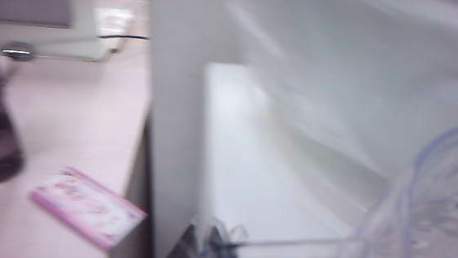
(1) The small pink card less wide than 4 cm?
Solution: No
